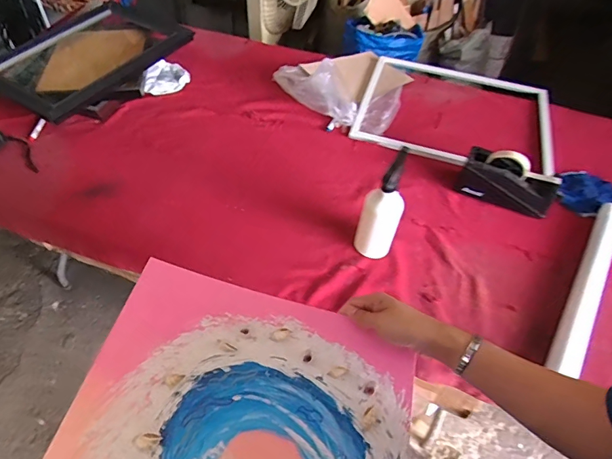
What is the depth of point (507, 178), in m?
0.909
